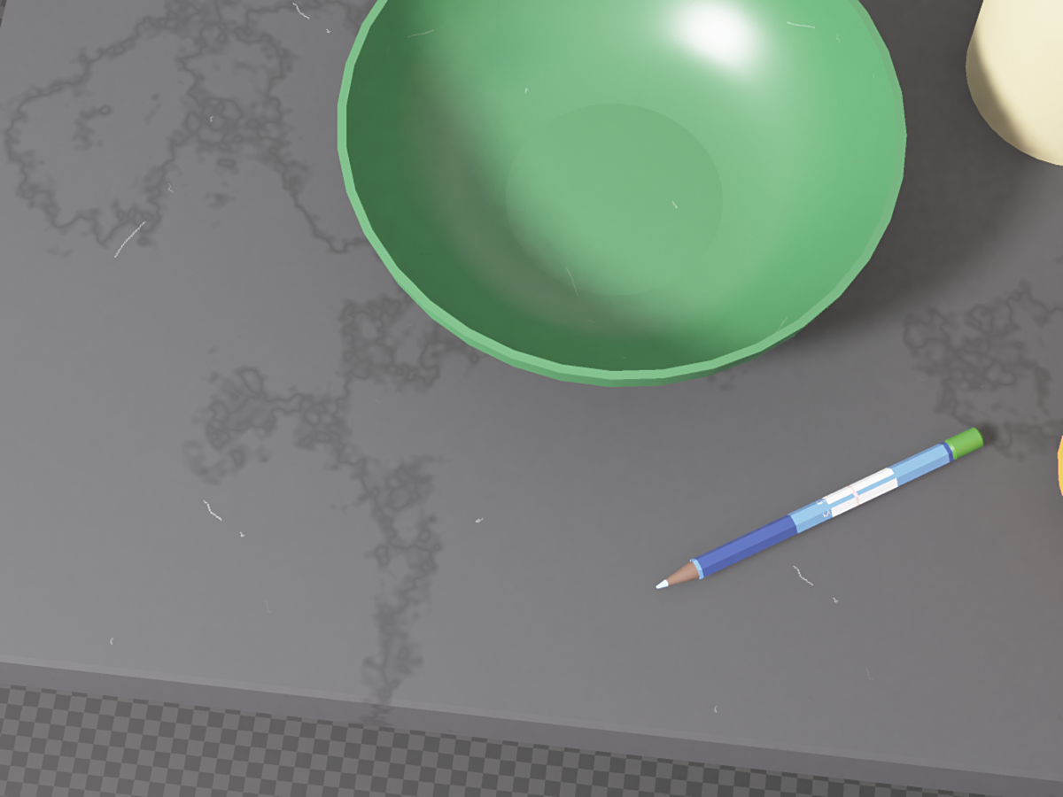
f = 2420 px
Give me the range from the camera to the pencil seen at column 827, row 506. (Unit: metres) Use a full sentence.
Along the camera's viewing axis, the pencil seen at column 827, row 506 is 0.821 meters out.
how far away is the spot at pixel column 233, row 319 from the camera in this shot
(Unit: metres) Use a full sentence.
Relative to the camera, the spot at pixel column 233, row 319 sits at a depth of 0.854 meters.
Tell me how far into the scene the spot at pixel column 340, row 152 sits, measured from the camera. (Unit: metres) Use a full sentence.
The distance from the camera to the spot at pixel column 340, row 152 is 0.815 meters.
